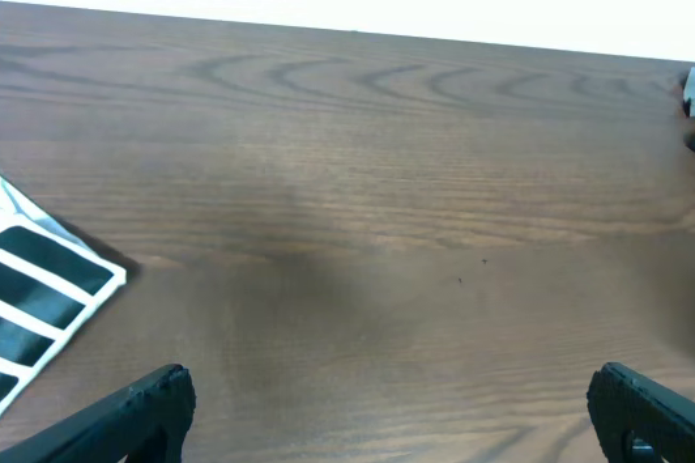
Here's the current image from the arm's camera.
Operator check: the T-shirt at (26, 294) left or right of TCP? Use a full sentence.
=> To center on the T-shirt at (26, 294), the arm must translate left.
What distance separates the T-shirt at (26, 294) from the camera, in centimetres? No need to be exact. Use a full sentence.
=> The T-shirt at (26, 294) sits 28 centimetres from the camera.
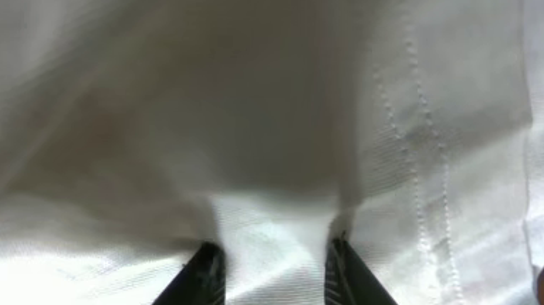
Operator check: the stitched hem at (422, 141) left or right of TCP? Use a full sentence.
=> To center on the stitched hem at (422, 141), the arm must translate right.
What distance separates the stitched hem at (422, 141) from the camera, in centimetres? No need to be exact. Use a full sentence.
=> The stitched hem at (422, 141) sits 9 centimetres from the camera.
